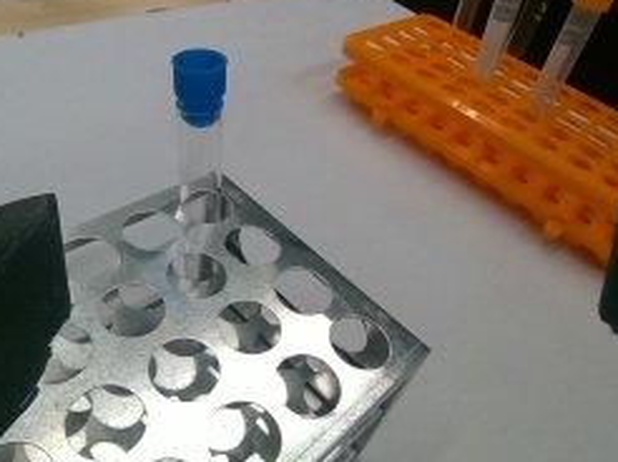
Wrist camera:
If every pixel's y were replaced by height minus y, which side would the blue cap near column 199, row 64 land on, right or left?
A) left
B) right
Answer: A) left
If this photo were cropped to just its left half, would most of the orange rack near column 563, row 159 survive the crop?
A) no
B) yes
Answer: A) no
